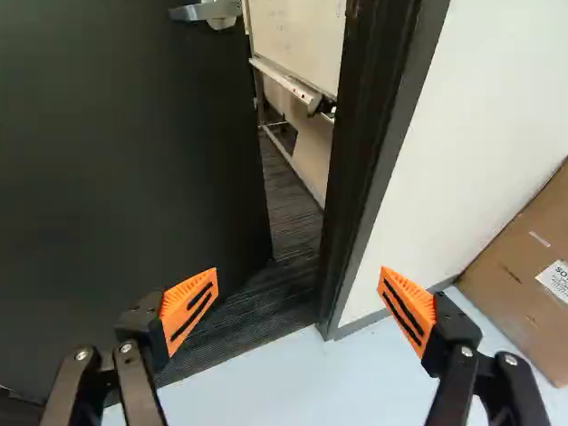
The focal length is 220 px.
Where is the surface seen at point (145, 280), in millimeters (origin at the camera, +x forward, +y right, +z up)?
(674, -431, -211)

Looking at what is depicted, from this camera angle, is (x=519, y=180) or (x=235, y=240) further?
(x=235, y=240)

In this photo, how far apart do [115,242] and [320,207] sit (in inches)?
45.91

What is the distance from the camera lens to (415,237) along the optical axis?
0.536 metres

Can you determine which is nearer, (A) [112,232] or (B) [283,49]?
(A) [112,232]

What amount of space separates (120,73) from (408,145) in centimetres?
54.2

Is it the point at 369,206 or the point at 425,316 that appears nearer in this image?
the point at 425,316

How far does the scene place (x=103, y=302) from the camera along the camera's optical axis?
60.5cm

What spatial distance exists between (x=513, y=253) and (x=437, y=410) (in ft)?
3.280

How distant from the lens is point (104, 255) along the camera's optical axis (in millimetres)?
554

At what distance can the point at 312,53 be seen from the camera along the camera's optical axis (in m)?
1.017

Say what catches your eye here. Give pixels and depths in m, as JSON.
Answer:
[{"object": "metal lever", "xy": [207, 11], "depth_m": 0.437}]

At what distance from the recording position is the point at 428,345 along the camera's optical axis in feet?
0.357

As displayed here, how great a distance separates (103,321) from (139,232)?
0.996 feet

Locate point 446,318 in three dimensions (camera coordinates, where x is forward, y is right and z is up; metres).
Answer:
(0.111, 0.089, -0.058)

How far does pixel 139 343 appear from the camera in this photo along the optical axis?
0.105m

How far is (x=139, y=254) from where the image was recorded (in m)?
0.623

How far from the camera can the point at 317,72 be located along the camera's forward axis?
101.5 centimetres
